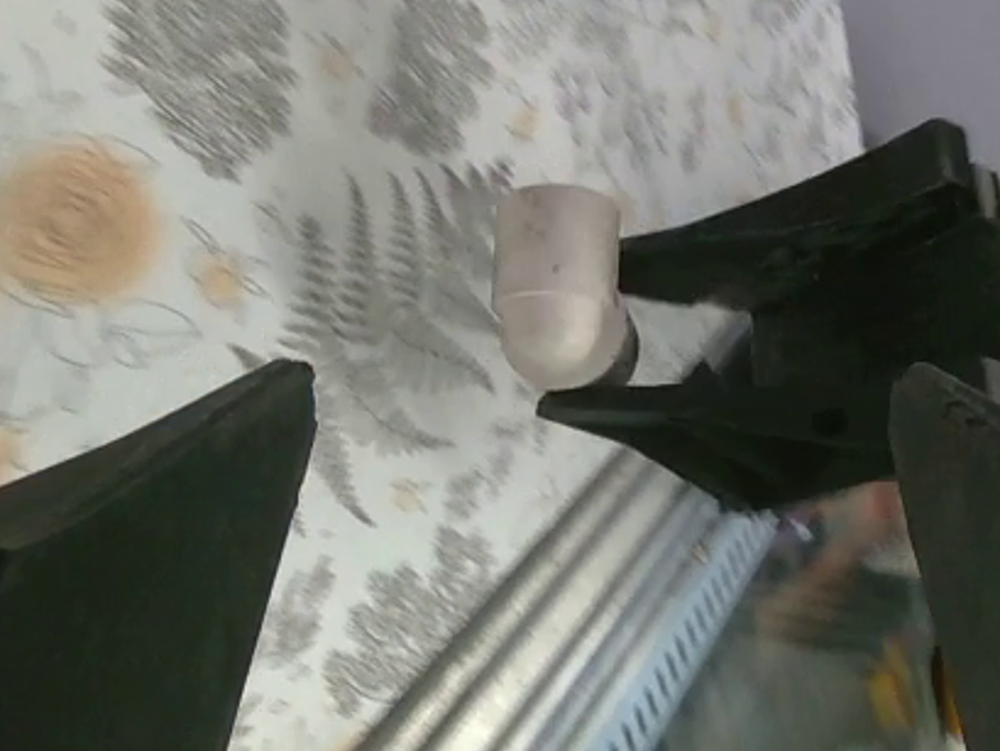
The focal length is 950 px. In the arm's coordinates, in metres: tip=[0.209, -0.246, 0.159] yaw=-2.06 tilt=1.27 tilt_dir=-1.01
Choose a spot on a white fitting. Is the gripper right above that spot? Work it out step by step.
White fitting: pixel (556, 231)
Going straight down, the gripper lands at: (73, 366)
Offset right in the picture ≈ 0.076 m
Offset up in the picture ≈ 0.035 m
Picture right, in the arm's axes = (cos(yaw), sin(yaw)) = (cos(-2.06), sin(-2.06)) = (-0.470, -0.883)
Picture up, in the arm's axes = (-sin(yaw), cos(yaw)) = (0.883, -0.470)
Move = offset right × picture right + offset up × picture up = 0.076 × (-0.470, -0.883) + 0.035 × (0.883, -0.470) = (-0.005, -0.084) m
Goal = tip + move = (0.209, -0.246) + (-0.005, -0.084) = (0.204, -0.330) m
Distance to move = √((-0.005)² + (-0.084)²) = 0.084 m
Lined up (within 0.02 m)? 0.084 ≥ 0.02, so no
